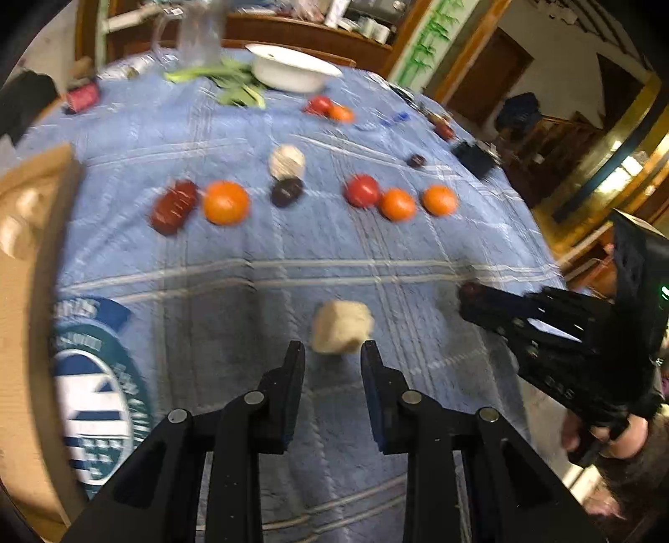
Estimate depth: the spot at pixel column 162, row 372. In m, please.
approximately 0.112 m

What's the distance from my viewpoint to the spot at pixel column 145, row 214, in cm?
approximately 14.9 cm

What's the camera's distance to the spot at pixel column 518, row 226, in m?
approximately 0.332 m

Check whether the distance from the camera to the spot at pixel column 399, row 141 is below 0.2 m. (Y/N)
N

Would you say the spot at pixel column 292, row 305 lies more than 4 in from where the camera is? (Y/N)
Y

